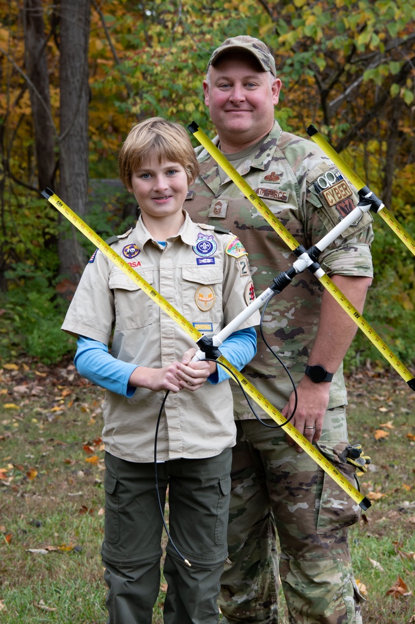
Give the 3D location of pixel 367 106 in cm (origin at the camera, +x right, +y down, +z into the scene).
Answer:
(282, -363, 1517)

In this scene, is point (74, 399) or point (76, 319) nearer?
point (76, 319)

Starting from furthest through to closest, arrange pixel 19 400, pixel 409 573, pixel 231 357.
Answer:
1. pixel 19 400
2. pixel 409 573
3. pixel 231 357

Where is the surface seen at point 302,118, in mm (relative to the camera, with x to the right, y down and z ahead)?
(1403, -2853, 12686)

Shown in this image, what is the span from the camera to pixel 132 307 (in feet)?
9.14

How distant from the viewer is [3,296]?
1176 cm

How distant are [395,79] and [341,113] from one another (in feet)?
4.24

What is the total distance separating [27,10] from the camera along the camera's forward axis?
12.1 meters

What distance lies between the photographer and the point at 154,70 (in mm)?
9572

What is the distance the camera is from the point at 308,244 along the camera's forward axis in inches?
122

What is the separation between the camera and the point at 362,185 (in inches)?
103

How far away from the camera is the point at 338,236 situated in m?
2.89

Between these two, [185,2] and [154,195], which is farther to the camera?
[185,2]

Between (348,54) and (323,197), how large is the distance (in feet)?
35.7

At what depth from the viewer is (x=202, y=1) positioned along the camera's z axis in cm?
1019

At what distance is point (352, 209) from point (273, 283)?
0.53 m

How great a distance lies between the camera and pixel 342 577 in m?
2.98

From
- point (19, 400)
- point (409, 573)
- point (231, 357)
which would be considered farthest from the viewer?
point (19, 400)

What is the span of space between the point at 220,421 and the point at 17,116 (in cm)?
1251

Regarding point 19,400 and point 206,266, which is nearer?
point 206,266

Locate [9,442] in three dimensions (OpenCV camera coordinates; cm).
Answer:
(-168, 111, 727)

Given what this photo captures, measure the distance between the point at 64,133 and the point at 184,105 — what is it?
240cm

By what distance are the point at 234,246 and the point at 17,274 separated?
30.1 ft
